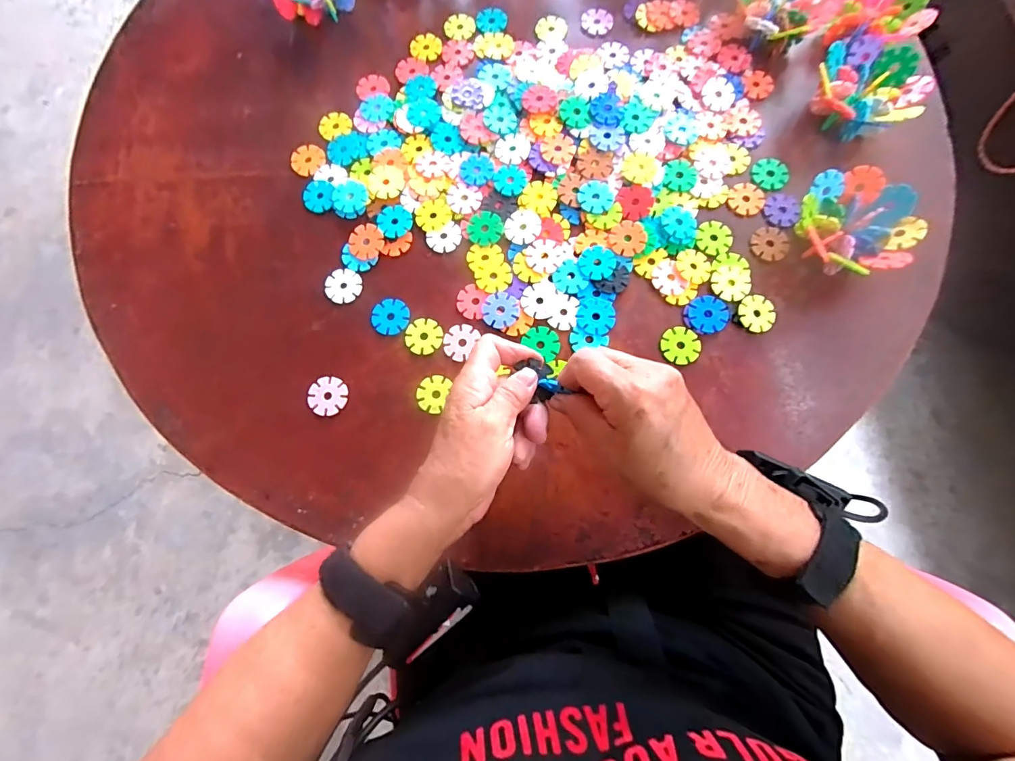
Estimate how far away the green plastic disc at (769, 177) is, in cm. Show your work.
Endpoints: (750, 174), (789, 174)
Actual span ≈ 3.6 cm
Span in pixels = 789 - 750 = 39 px
Focal length ≈ 440 px
Depth = focal length · actual span / span in pixels = 440 · 3.6 / 39 = 40.6 cm
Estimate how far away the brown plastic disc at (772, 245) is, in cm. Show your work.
Endpoints: (749, 243), (790, 243)
Actual span ≈ 3.5 cm
Span in pixels = 790 - 749 = 41 px
Depth = focal length · actual span / span in pixels = 440 · 3.5 / 41 = 37.6 cm
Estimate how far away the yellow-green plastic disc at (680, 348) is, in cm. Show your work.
Endpoints: (659, 345), (701, 345)
Actual span ≈ 3.5 cm
Span in pixels = 701 - 659 = 42 px
Depth = focal length · actual span / span in pixels = 440 · 3.5 / 42 = 36.7 cm
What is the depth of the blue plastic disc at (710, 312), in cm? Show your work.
Endpoints: (683, 314), (730, 314)
Actual span ≈ 4.0 cm
Span in pixels = 730 - 683 = 47 px
Depth = focal length · actual span / span in pixels = 440 · 4.0 / 47 = 37.4 cm
